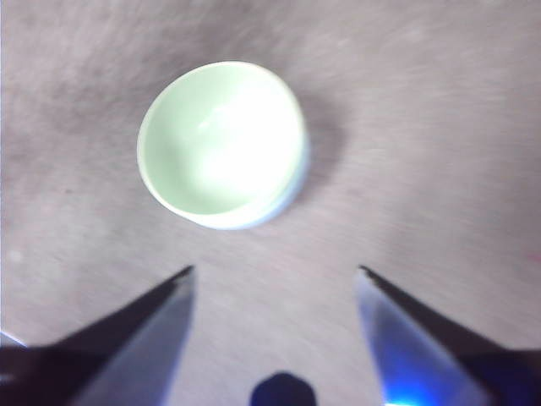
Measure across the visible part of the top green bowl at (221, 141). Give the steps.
Real span: about 14.8 cm
Edges: (222, 62), (222, 229)
Span in pixels = 229 - 62 = 167 px
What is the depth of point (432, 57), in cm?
39.0
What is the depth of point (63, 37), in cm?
47.7
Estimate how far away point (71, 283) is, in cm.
38.3
